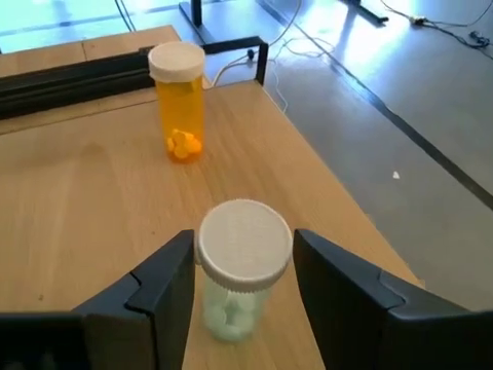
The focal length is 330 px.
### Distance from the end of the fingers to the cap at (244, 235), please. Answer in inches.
0.7

